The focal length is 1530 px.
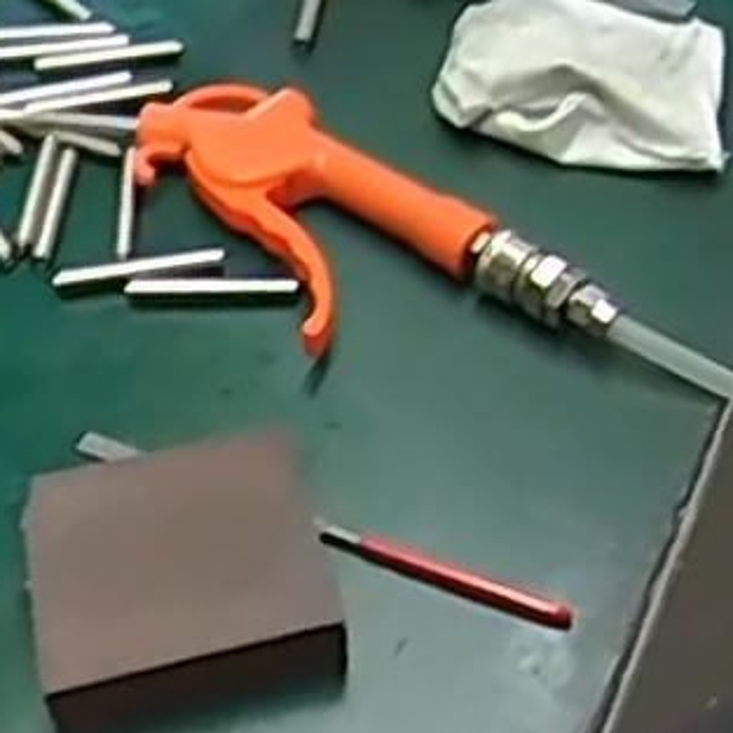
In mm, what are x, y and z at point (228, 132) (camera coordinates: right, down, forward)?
(-51, -86, 561)

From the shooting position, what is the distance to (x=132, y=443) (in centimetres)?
48.9

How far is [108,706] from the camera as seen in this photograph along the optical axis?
424mm

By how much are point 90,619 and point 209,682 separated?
0.135 feet

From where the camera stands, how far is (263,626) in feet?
1.36

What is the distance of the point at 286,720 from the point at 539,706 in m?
0.07

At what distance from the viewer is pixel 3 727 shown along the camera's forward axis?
0.42m

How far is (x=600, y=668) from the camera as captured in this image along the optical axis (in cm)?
43.2

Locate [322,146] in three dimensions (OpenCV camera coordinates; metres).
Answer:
(-0.016, -0.080, 0.552)

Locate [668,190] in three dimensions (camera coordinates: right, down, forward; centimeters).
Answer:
(11.3, -6.6, 57.0)

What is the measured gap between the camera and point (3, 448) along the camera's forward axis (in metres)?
0.49

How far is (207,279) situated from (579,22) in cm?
18.9

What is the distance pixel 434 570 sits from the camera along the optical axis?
1.490ft

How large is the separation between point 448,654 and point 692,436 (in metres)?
0.11

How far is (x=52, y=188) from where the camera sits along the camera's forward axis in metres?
0.56

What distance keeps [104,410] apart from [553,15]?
24.5cm

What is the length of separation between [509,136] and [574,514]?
0.17 meters

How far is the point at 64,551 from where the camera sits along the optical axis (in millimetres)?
417
